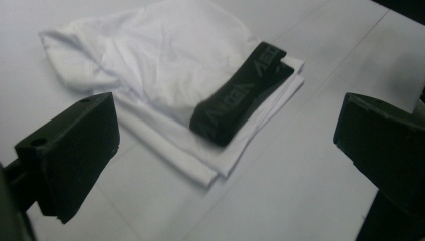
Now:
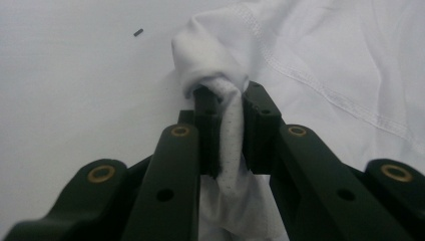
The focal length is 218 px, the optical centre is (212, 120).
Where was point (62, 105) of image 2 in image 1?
[22, 59]
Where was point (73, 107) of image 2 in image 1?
[27, 60]
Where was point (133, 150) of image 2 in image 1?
[53, 72]
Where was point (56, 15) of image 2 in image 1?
[22, 31]
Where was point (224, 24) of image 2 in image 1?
[88, 21]
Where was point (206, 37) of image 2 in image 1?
[78, 24]
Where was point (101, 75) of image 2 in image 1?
[41, 49]
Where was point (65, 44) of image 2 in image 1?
[25, 40]
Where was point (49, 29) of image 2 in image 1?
[18, 35]
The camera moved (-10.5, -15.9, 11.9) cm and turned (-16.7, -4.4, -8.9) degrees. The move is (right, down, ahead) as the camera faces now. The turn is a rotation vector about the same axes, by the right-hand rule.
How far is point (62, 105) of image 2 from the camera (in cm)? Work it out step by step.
Same point in image 1: (22, 59)
Lens distortion: small
With the camera's turn undone = (22, 59) rotated by (16.7, 4.4, 8.9) degrees = (41, -43)
Disparity in y = -43 − 105 = -148 px
Pixels from centre = -43 − 120 = -163 px
Depth = (focal length × move down − pixels from centre × move ahead) ÷ disparity = (218 × (-15.9) − (-163) × 11.9) ÷ (-148) = (-3466.2 − (-1939.7)) ÷ (-148) = -1526.5 ÷ (-148) = 10.3 cm
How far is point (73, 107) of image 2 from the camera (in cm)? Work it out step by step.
Same point in image 1: (27, 60)
Lens distortion: small
With the camera's turn undone = (27, 60) rotated by (16.7, 4.4, 8.9) degrees = (46, -41)
Disparity in y = -41 − 107 = -148 px
Pixels from centre = -41 − 120 = -161 px
Depth = (focal length × move down − pixels from centre × move ahead) ÷ disparity = (218 × (-15.9) − (-161) × 11.9) ÷ (-148) = (-3466.2 − (-1915.9)) ÷ (-148) = -1550.3 ÷ (-148) = 10.5 cm
